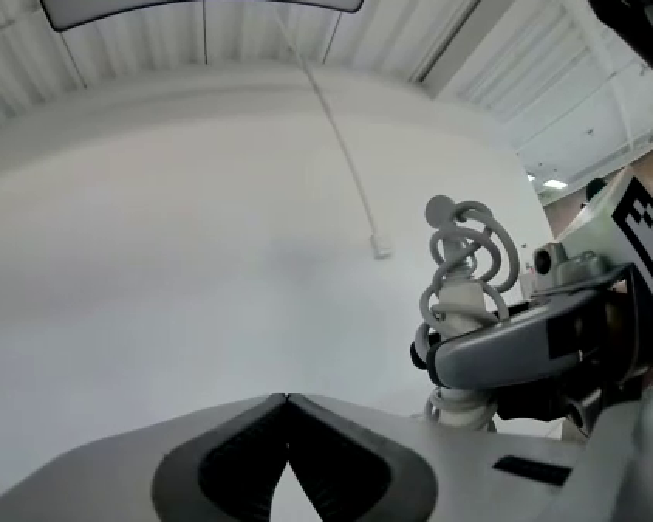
<question>Distance of the spot at pixel (76, 233) from the lens, in cm? No need to be exact. Spell it out.</question>
<answer>Fifty-four centimetres.</answer>
<question>Can you tell me which is farther away, the spot at pixel (235, 392) or the spot at pixel (325, 352)?</question>
<answer>The spot at pixel (325, 352).</answer>
<question>Which is farther away in this picture, the spot at pixel (220, 112) or the spot at pixel (435, 129)?</question>
<answer>The spot at pixel (435, 129).</answer>
